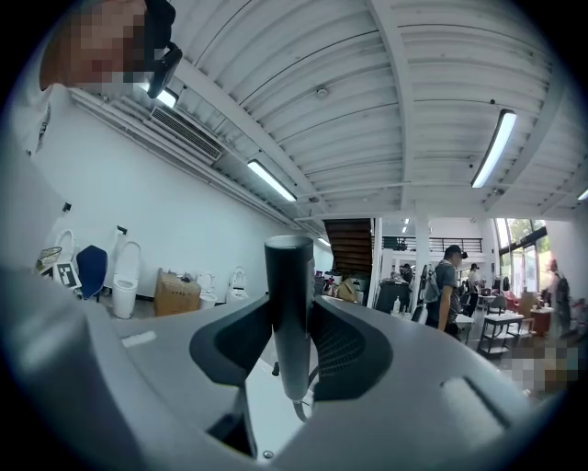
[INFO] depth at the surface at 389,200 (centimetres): 253.5
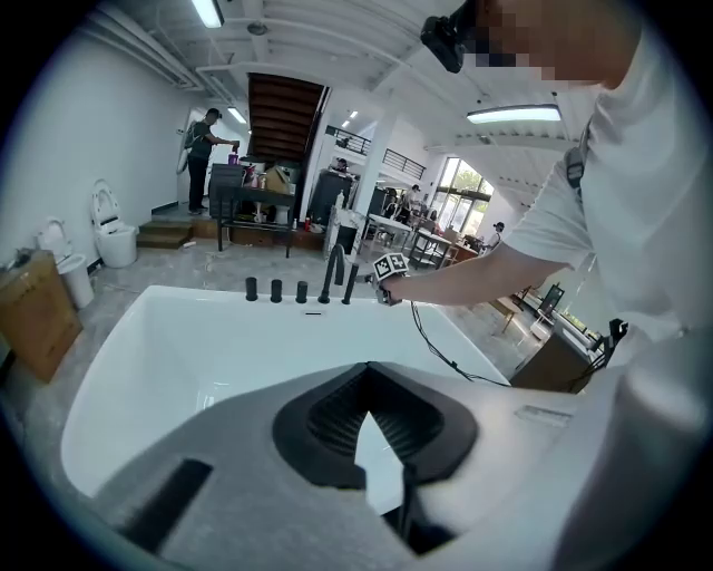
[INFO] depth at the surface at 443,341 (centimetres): 82.5
